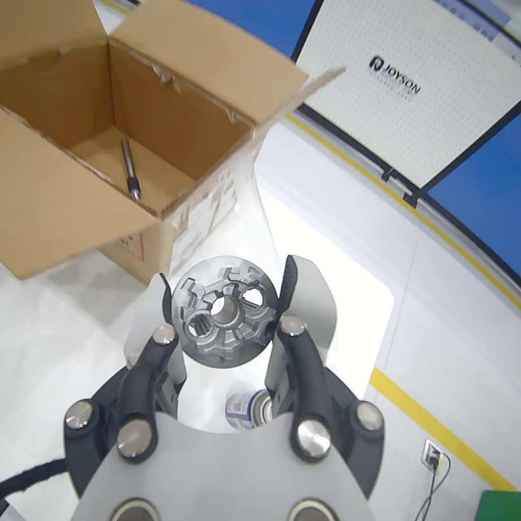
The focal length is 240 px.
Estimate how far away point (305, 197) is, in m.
1.556
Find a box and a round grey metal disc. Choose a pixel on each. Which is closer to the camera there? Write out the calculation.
Box: pixel (24, 156), depth ≈ 18.7 cm
Round grey metal disc: pixel (234, 285), depth ≈ 11.4 cm
Depths: 11.4 < 18.7
Answer: round grey metal disc
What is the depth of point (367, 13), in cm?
141.4
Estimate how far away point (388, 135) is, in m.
1.772
